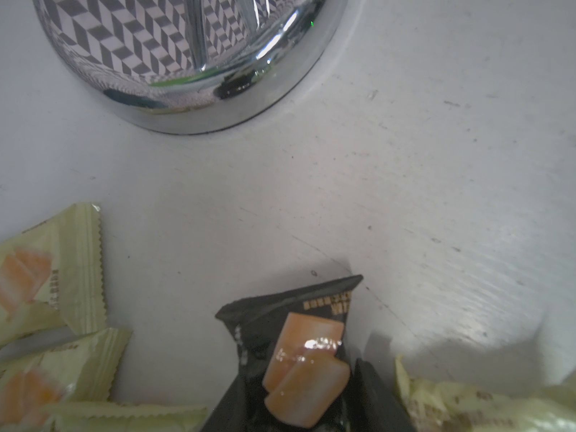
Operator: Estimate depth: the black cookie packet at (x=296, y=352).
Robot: 0.07 meters.
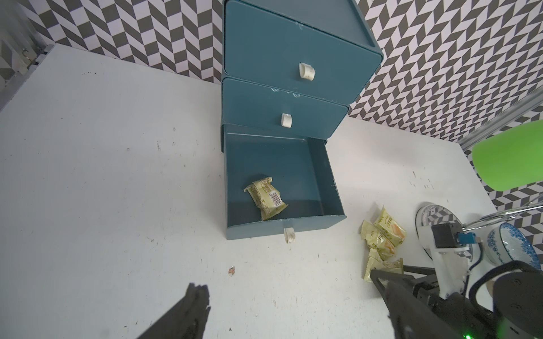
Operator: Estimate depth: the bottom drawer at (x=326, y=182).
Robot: 0.37 meters.
